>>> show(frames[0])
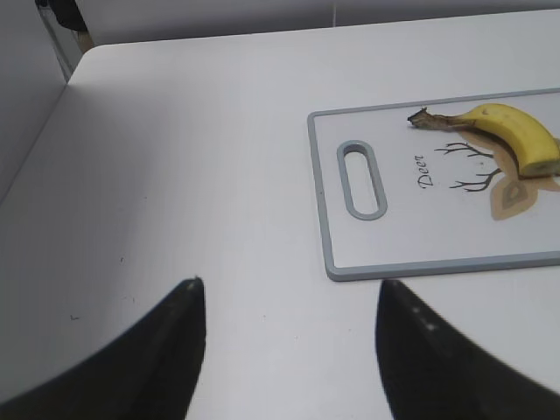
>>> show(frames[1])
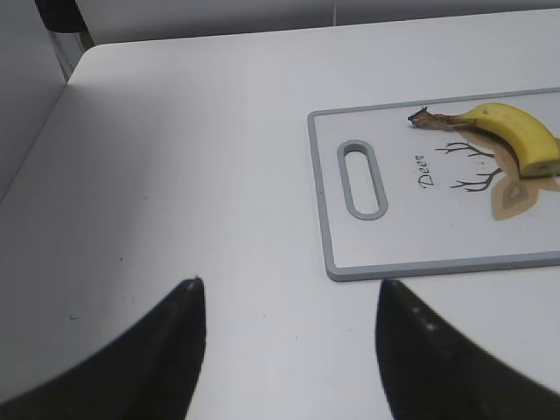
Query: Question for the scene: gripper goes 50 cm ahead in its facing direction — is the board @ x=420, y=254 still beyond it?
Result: No
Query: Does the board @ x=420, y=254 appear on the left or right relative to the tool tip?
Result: right
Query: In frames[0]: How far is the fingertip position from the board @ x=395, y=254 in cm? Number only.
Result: 28.3
